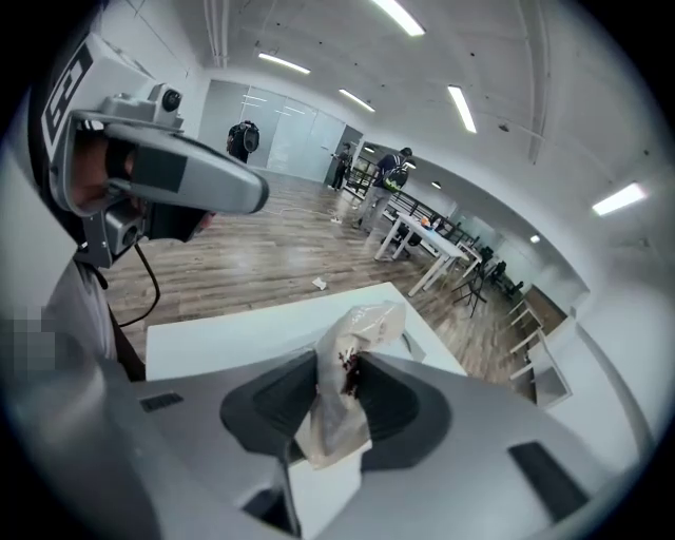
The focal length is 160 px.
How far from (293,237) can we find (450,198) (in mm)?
5533

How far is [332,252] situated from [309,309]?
1.75m

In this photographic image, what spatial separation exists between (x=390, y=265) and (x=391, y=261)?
0.15 metres

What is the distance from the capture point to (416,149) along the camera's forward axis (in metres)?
3.66

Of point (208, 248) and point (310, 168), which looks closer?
point (208, 248)

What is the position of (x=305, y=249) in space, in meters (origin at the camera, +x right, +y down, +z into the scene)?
(-0.403, -0.292, 1.843)

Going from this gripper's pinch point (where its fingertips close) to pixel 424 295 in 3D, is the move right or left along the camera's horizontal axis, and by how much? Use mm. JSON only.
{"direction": "right", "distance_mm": 1221}

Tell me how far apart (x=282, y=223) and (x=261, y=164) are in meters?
3.52

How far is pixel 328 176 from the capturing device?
209.64 inches

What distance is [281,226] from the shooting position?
6.593 feet

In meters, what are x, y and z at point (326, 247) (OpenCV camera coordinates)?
(-0.170, -0.352, 2.064)

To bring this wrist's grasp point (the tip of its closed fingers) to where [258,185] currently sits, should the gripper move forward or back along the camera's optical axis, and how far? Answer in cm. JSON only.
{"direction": "back", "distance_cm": 2.8}

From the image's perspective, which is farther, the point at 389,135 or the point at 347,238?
the point at 389,135

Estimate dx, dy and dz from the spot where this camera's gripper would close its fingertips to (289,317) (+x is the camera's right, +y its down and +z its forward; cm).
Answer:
(-8.5, 2.8, 17.4)

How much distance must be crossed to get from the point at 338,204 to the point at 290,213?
1.79 meters

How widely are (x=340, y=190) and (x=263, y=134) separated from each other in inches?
122.61

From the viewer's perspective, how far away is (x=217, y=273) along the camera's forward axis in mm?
1112

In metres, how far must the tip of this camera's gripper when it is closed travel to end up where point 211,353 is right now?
0.20

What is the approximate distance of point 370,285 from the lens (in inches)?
71.26

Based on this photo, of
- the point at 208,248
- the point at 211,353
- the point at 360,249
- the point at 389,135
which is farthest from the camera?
the point at 389,135

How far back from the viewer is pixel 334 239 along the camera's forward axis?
2.31 metres

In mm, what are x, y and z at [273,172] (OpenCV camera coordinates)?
(-2031, -3149, 4229)

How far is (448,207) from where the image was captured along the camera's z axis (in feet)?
15.30

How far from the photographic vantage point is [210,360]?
17.2 cm

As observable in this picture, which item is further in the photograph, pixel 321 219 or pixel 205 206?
pixel 321 219

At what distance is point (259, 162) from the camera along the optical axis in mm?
3888

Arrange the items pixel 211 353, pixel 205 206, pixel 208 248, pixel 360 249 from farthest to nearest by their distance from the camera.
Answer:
1. pixel 360 249
2. pixel 208 248
3. pixel 211 353
4. pixel 205 206
